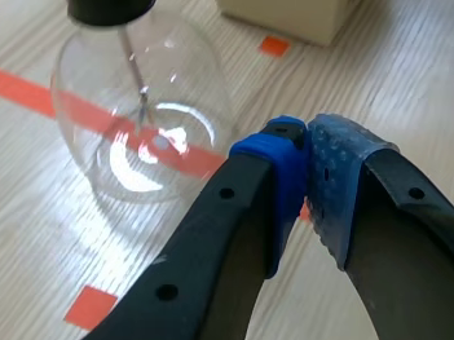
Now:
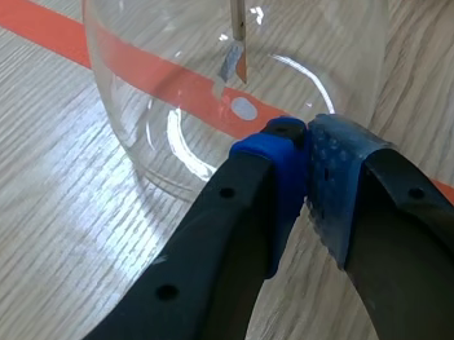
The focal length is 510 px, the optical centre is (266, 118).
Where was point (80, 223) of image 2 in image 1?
[59, 217]
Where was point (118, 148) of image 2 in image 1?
[79, 172]
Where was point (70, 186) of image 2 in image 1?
[51, 196]
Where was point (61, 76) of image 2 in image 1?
[44, 128]
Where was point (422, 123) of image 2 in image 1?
hidden
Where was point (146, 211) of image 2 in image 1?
[98, 208]
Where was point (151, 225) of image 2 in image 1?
[101, 215]
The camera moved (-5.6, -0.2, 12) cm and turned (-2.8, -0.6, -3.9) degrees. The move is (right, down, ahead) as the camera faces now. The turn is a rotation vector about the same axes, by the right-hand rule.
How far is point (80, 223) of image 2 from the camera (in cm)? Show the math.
In image 1: (59, 217)
Lens distortion: small
Without the rotation = (59, 217) rotated by (2.8, 0.6, 3.9) degrees = (61, 177)
Disparity in y = 177 - 223 = -46 px
Pixels from centre = 177 - 118 = 59 px
Depth = (focal length · move down - pixels from centre · move ahead) / disparity = (510 · (-0.2) - 59 · 12) / (-46) = (-102 - 708) / (-46) = -810 / (-46) = 17.6 cm
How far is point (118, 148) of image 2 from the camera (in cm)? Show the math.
In image 1: (79, 172)
Lens distortion: small
Without the rotation = (79, 172) rotated by (2.8, 0.6, 3.9) degrees = (83, 134)
Disparity in x = 83 - 118 = -35 px
Pixels from centre = 83 - 266 = -183 px
Depth = (focal length · move right - pixels from centre · move ahead) / disparity = (510 · (-5.6) - (-183) · 12) / (-35) = (-2856 - (-2196)) / (-35) = -660 / (-35) = 18.9 cm
